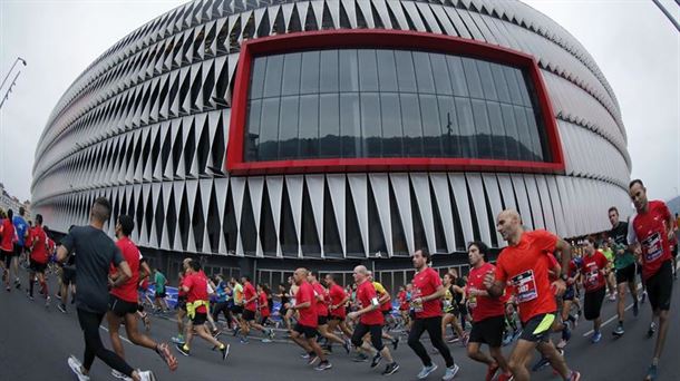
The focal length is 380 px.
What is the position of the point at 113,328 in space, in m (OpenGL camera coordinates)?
(-3.04, -1.85, -5.07)

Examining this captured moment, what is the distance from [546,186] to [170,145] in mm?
26506

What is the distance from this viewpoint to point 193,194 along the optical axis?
81.0ft

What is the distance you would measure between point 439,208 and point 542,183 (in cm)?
815

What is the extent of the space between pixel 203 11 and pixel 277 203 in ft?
64.1

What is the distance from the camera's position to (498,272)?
4406mm

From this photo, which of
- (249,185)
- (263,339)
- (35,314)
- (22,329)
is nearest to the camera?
(22,329)

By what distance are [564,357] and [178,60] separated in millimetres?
31061

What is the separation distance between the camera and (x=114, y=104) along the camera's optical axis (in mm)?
35469

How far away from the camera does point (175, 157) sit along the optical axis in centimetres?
2723

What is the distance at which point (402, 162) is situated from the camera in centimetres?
2062

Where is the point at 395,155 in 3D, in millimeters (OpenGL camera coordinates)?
(3102, 1974, -21250)

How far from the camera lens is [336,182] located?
2161cm

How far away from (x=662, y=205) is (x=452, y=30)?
23.0 metres

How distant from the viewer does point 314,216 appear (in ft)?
70.7

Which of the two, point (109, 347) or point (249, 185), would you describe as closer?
point (109, 347)

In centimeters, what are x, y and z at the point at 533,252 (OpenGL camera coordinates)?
(213, -68, -417)

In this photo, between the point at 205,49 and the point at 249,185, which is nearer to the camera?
the point at 249,185

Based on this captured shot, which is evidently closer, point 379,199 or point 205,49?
point 379,199

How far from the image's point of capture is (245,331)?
11469 millimetres

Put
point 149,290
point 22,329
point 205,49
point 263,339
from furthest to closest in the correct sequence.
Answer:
1. point 205,49
2. point 149,290
3. point 263,339
4. point 22,329

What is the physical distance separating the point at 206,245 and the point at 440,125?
52.5ft

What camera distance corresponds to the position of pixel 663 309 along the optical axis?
4824 millimetres
